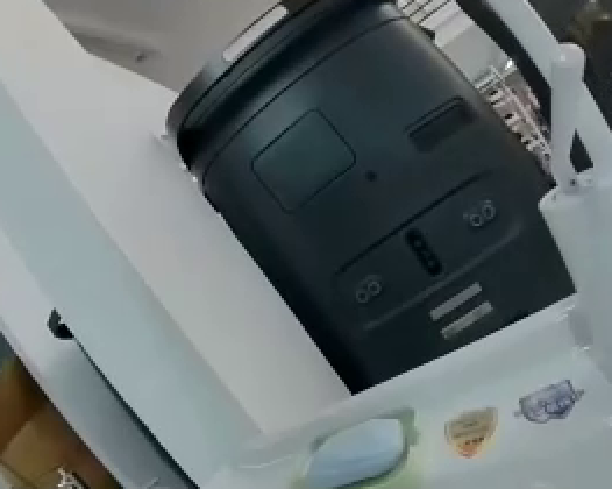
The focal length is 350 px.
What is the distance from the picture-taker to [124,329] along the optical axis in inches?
16.88

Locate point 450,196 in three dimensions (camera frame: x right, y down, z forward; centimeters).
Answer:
(23.8, -8.7, 59.7)

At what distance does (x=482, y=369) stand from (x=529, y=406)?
52 mm

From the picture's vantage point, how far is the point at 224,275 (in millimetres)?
530

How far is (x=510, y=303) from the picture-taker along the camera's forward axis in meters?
0.572

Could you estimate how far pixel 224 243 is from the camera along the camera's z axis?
0.587 m

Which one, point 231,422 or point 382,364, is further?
point 382,364

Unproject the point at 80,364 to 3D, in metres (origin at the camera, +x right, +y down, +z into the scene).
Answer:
(-0.845, 0.394, 1.106)

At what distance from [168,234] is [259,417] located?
0.288 m

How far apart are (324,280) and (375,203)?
0.523ft

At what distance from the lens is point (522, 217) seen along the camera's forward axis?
0.580 m

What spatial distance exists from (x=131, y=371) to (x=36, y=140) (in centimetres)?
35.1

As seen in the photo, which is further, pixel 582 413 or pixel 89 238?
pixel 89 238

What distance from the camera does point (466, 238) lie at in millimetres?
590

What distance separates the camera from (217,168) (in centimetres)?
68.5

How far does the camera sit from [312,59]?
0.636 meters

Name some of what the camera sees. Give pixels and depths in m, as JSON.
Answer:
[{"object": "green soap dish", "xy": [354, 459], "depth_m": 0.221}]

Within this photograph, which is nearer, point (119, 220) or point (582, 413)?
point (582, 413)
